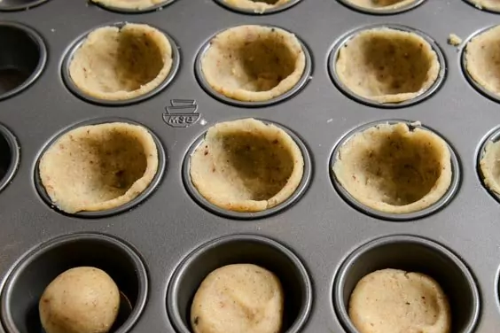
The distance from the camera to the round muffin cup seen at <52, 267> is 317mm.
